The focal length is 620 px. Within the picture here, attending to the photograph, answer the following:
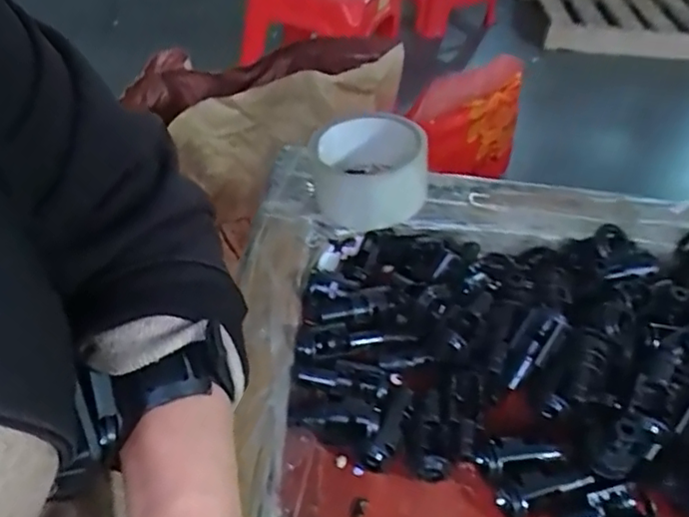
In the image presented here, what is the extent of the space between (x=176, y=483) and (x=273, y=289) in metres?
0.193

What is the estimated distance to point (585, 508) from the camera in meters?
0.330

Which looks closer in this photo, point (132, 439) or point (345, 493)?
point (132, 439)

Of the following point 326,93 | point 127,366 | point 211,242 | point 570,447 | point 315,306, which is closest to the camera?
point 127,366

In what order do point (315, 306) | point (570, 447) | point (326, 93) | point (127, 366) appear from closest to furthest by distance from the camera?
point (127, 366) < point (570, 447) < point (315, 306) < point (326, 93)

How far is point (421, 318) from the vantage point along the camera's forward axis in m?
0.395

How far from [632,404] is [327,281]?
7.96 inches

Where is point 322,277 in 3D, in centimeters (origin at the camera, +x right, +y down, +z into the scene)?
(-1.6, 1.4, 43.0)

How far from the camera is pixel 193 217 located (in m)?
0.318

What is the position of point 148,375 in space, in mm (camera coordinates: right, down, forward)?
(-83, 50, 263)

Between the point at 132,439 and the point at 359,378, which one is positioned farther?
the point at 359,378

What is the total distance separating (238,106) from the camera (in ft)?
2.359

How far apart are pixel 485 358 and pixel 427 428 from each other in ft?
0.177

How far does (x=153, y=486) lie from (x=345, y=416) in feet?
0.442

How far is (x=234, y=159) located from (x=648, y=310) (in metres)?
0.543

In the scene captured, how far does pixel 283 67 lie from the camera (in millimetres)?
836

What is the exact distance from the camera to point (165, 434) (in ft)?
0.832

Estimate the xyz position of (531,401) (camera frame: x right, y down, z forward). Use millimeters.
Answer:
(113, 87, 375)

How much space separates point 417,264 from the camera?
454mm

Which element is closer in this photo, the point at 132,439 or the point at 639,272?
the point at 132,439

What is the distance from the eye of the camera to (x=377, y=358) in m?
0.393

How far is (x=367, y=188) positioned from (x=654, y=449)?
0.815 ft

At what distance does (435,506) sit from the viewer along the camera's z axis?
0.343 m
